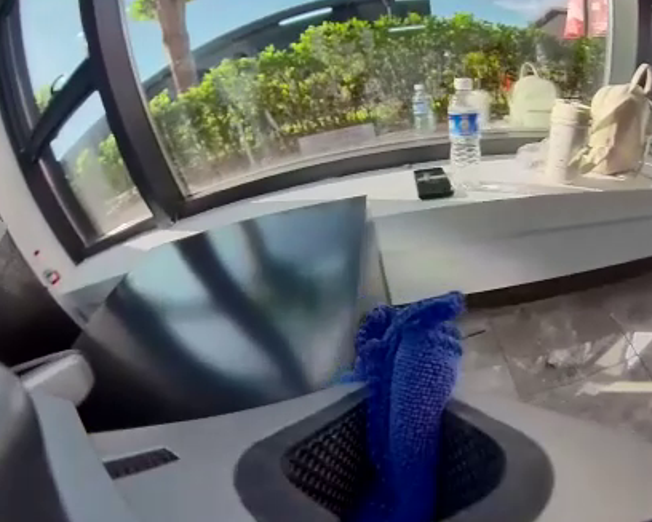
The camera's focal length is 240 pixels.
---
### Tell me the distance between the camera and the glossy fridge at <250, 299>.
22.2 cm

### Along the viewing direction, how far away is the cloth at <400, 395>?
7.7 cm

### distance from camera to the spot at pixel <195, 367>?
17.8 cm

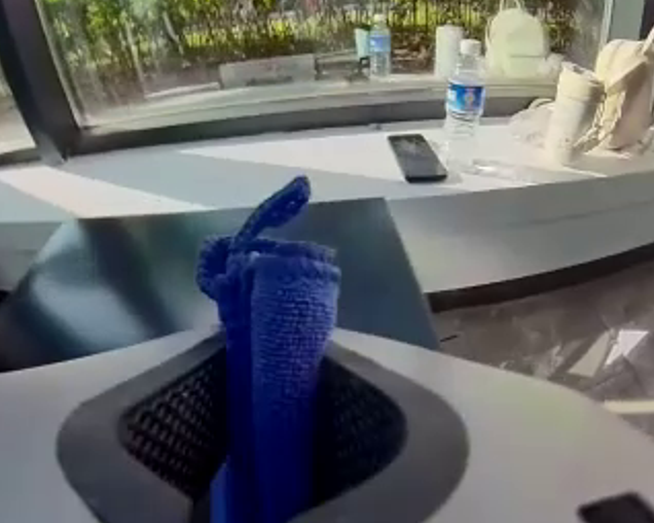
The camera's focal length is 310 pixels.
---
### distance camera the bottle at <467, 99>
46.0 cm

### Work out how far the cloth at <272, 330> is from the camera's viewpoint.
8.8 cm

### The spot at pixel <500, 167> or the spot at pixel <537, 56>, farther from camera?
The spot at pixel <537, 56>

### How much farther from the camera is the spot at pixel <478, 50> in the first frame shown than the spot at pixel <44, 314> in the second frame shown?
24.3 cm

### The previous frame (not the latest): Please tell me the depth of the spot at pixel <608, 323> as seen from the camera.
38.4 cm

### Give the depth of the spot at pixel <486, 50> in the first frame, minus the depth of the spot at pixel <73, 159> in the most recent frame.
-17.6 cm

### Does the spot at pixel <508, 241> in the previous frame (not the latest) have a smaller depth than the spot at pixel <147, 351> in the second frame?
No

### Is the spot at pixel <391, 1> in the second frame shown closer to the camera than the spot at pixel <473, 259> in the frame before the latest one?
No

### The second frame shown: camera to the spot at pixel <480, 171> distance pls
55.9 cm

